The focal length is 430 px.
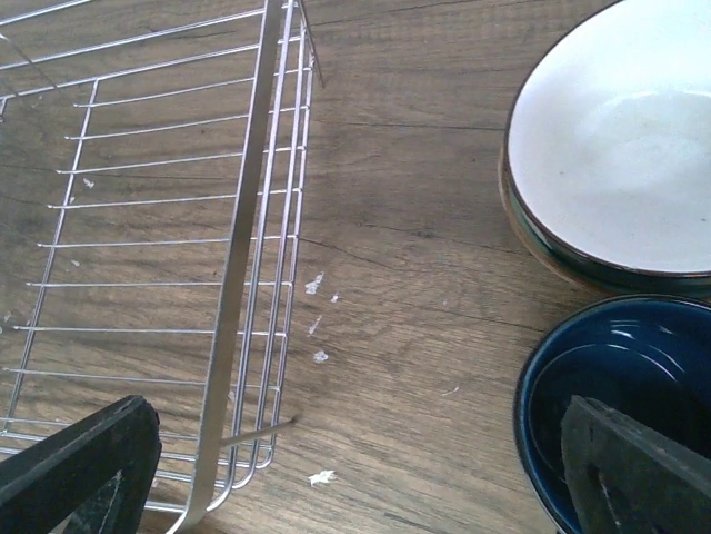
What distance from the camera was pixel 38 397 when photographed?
1.041 feet

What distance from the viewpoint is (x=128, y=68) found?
391 mm

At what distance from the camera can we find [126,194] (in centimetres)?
34.8

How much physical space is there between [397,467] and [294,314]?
4.24 inches

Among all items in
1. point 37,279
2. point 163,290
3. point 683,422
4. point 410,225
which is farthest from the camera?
point 37,279

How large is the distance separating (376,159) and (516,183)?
135 mm

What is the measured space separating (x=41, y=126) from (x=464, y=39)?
1.272 ft

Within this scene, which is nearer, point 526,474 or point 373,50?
point 526,474

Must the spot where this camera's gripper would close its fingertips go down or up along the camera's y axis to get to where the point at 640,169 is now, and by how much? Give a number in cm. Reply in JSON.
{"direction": "up", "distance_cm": 7.0}

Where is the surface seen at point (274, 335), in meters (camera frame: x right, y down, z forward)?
(-0.049, 0.043, 0.274)

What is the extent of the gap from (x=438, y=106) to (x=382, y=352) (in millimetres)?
164

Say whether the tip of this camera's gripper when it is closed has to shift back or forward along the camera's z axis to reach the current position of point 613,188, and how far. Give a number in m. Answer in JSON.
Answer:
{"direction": "forward", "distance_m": 0.062}

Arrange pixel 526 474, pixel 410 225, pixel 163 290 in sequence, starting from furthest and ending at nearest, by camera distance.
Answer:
pixel 163 290, pixel 410 225, pixel 526 474

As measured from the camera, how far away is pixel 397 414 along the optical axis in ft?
0.788

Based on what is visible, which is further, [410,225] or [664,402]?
[410,225]

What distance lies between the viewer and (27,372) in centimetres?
32.4

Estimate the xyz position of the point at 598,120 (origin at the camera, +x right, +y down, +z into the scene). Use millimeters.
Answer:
(95, -56, 166)

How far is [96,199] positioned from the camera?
0.356m

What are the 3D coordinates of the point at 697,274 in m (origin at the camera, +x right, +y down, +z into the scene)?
(0.109, 0.002, 0.137)

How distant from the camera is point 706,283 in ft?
0.457

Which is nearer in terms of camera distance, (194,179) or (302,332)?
(302,332)

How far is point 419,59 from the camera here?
30.1 cm

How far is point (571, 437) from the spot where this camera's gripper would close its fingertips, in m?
0.045

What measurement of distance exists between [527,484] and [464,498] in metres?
0.032

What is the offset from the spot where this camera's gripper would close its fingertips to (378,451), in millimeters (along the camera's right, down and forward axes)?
(12, 67, 142)

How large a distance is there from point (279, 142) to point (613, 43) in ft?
0.708

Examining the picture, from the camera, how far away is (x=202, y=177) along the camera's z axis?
32.9cm
